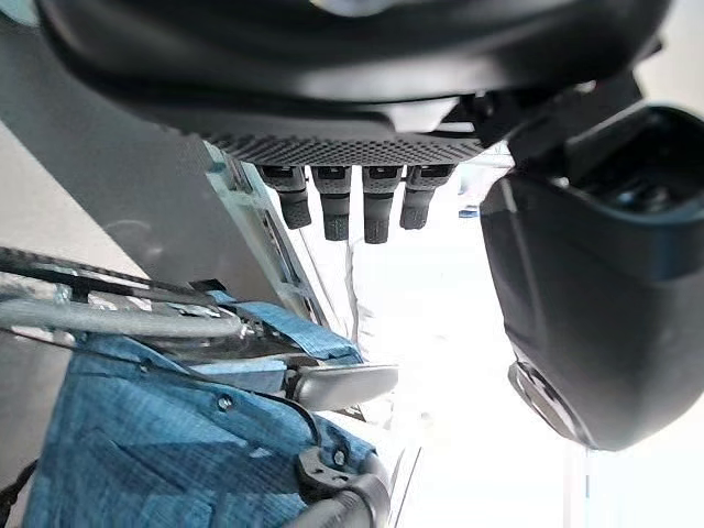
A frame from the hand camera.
For point (611, 92) versus point (286, 433), the deeper object is point (286, 433).
The photo places point (597, 281) at a depth of 57 millimeters.
Looking through the camera, point (216, 134) is about 62 millimeters away.
Depth comparison of point (521, 377) and point (249, 131): the farther is point (521, 377).
Point (433, 124) has a depth from the camera of 62 millimeters.
The distance from point (521, 377) to point (611, 92) is 67 millimeters.
The straight-line distance between point (216, 134) and point (286, 433) is 285 millimeters.
